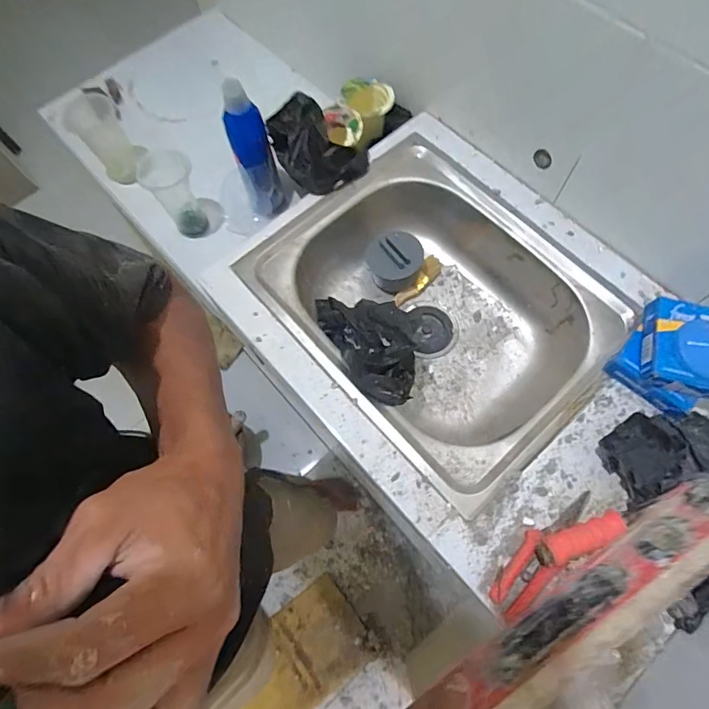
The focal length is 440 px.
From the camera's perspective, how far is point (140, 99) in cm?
104.0

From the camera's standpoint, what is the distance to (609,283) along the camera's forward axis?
65.7cm

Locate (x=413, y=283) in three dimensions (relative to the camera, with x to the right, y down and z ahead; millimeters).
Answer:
(105, -125, 786)

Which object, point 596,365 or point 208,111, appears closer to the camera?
point 596,365

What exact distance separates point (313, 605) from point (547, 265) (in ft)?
3.662

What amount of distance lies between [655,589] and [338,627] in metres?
1.130

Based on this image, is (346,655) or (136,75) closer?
(136,75)

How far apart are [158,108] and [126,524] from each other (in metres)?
1.116

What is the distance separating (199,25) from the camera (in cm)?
103.7

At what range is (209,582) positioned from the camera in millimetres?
177

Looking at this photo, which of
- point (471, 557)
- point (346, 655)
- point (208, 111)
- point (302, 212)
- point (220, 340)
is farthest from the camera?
point (220, 340)

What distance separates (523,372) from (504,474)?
225 millimetres

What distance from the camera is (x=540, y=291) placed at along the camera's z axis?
721 mm

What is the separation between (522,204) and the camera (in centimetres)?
71.9

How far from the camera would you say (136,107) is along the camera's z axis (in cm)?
104.0

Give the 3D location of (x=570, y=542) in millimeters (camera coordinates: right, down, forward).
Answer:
(245, 212, 500)

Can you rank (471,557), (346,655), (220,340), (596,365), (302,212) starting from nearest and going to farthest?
(471,557)
(596,365)
(302,212)
(346,655)
(220,340)

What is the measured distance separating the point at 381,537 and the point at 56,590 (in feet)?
4.115

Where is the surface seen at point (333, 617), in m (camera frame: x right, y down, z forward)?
(-0.060, 0.750, 1.266)

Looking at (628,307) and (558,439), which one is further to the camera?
(628,307)

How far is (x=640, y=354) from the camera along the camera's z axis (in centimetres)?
57.2

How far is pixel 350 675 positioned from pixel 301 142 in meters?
1.316

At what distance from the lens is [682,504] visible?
371mm
